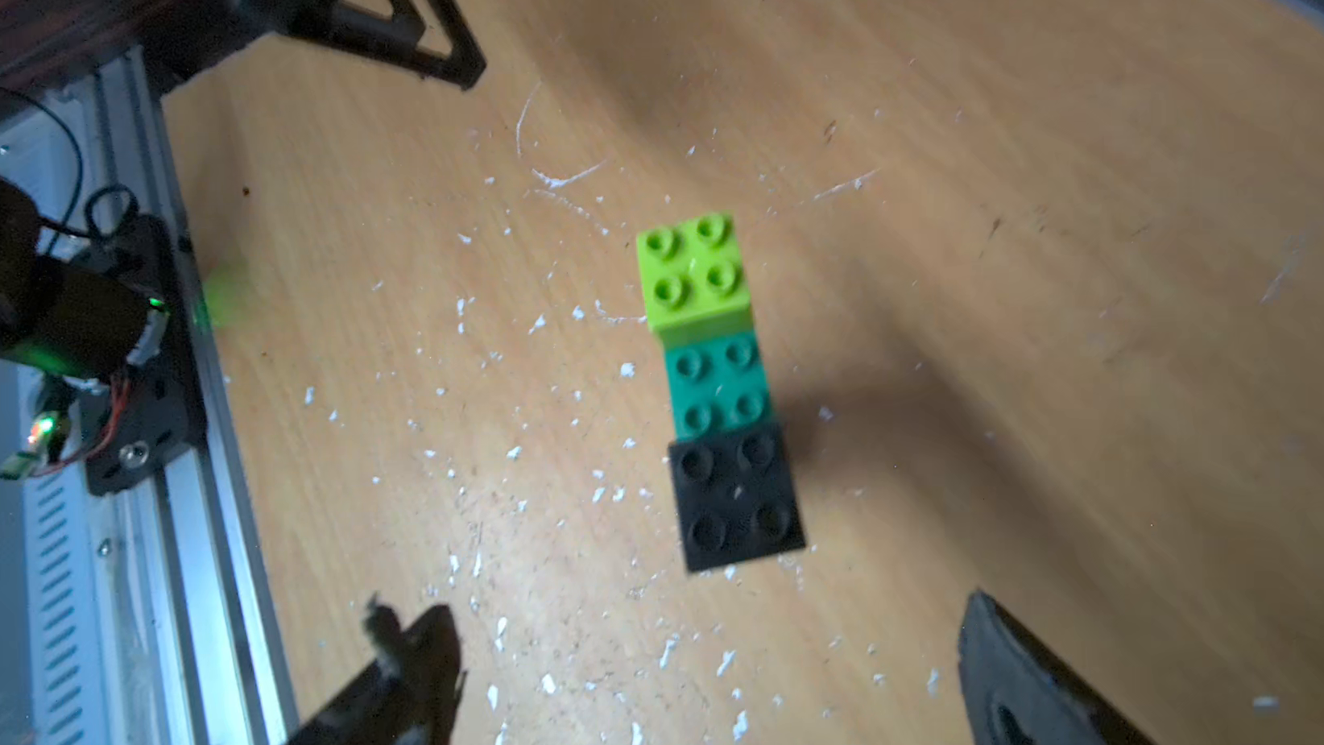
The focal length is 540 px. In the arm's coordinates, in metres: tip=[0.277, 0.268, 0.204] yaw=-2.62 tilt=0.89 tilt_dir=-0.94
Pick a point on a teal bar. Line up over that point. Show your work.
Teal bar: at (719, 382)
Spot straight below the gripper: (748, 596)
Gap right in the image ~ -0.001 m
Gap up in the image ~ 0.060 m
Image right, in the arm's axes = (cos(yaw), sin(yaw)) = (cos(-2.62), sin(-2.62)) = (-0.867, -0.498)
Image up, in the arm's axes = (-sin(yaw), cos(yaw)) = (0.498, -0.867)
Move = gap right * image right + gap up * image up = -0.001 * (-0.867, -0.498) + 0.060 * (0.498, -0.867) = (0.031, -0.052) m
Goal = tip + move = (0.277, 0.268) + (0.031, -0.052) = (0.308, 0.216) m
Length of the move = sqrt(0.031**2 + (-0.052)**2) = 0.061 m
Lined up before moving (within 0.02 m)? 0.061 >= 0.02, so no
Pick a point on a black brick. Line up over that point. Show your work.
Black brick: at (738, 499)
Spot straight below the gripper: (748, 596)
Gap right in the image ~ 0.005 m
Gap up in the image ~ 0.026 m
Image right, in the arm's axes = (cos(yaw), sin(yaw)) = (cos(-2.62), sin(-2.62)) = (-0.867, -0.498)
Image up, in the arm's axes = (-sin(yaw), cos(yaw)) = (0.498, -0.867)
Move = gap right * image right + gap up * image up = 0.005 * (-0.867, -0.498) + 0.026 * (0.498, -0.867) = (0.009, -0.025) m
Goal = tip + move = (0.277, 0.268) + (0.009, -0.025) = (0.286, 0.243) m
Length of the move = sqrt(0.009**2 + (-0.025)**2) = 0.027 m
Lined up before moving (within 0.02 m)? 0.027 >= 0.02, so no
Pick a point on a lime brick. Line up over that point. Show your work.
Lime brick: at (696, 277)
Spot straight below the gripper: (748, 596)
Gap right in the image ~ -0.007 m
Gap up in the image ~ 0.087 m
Image right, in the arm's axes = (cos(yaw), sin(yaw)) = (cos(-2.62), sin(-2.62)) = (-0.867, -0.498)
Image up, in the arm's axes = (-sin(yaw), cos(yaw)) = (0.498, -0.867)
Move = gap right * image right + gap up * image up = -0.007 * (-0.867, -0.498) + 0.087 * (0.498, -0.867) = (0.049, -0.072) m
Goal = tip + move = (0.277, 0.268) + (0.049, -0.072) = (0.326, 0.196) m
Length of the move = sqrt(0.049**2 + (-0.072)**2) = 0.087 m
Lined up before moving (within 0.02 m)? 0.087 >= 0.02, so no
